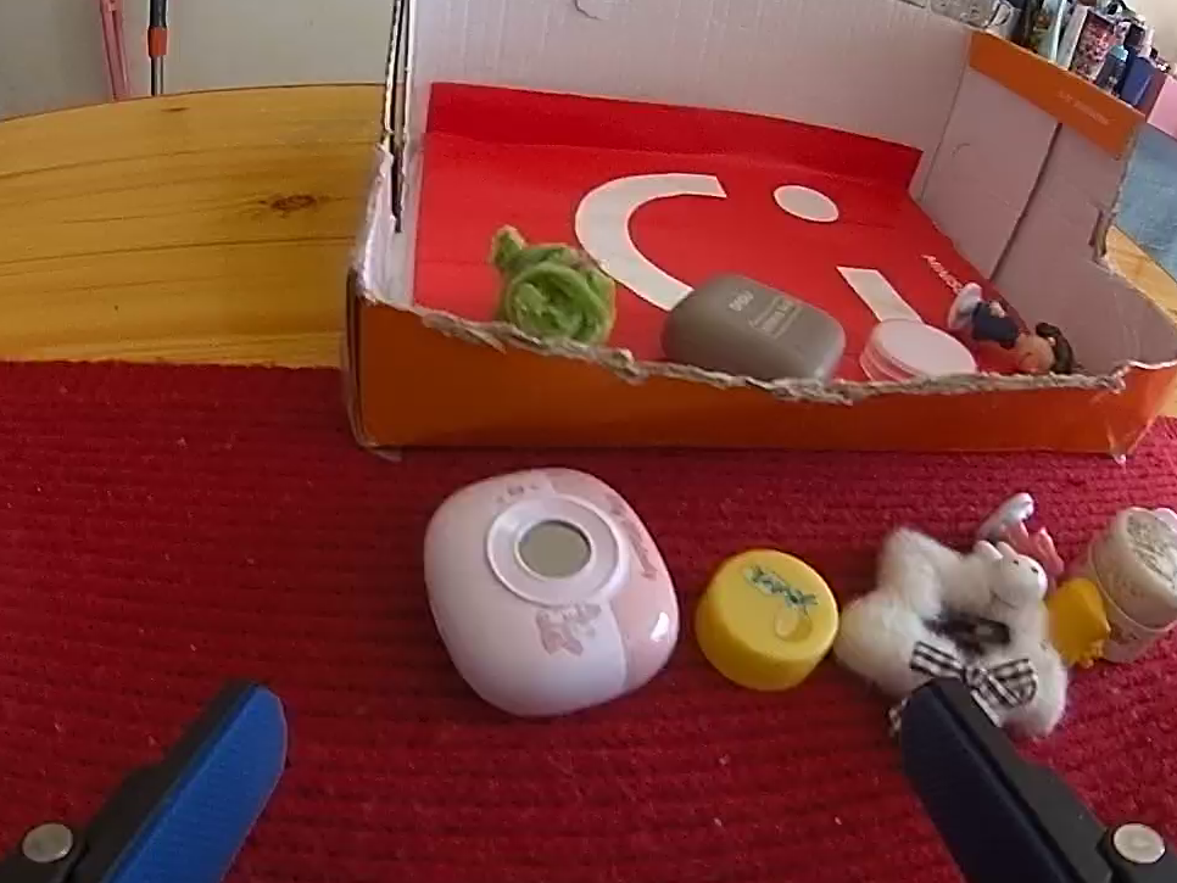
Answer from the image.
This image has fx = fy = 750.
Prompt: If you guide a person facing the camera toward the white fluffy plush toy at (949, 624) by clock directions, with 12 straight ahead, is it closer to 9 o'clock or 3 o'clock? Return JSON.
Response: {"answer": "9 o'clock"}

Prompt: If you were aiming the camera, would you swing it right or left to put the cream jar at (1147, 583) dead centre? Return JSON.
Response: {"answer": "right"}

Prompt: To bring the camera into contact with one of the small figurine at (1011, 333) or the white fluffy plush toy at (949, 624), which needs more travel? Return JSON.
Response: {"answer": "the small figurine"}

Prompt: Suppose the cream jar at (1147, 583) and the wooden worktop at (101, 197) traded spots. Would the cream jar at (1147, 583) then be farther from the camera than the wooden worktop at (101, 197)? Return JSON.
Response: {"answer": "yes"}

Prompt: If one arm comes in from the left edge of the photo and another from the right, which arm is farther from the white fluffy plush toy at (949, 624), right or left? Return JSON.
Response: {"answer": "left"}

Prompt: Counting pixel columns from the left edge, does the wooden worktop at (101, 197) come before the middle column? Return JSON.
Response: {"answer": "yes"}

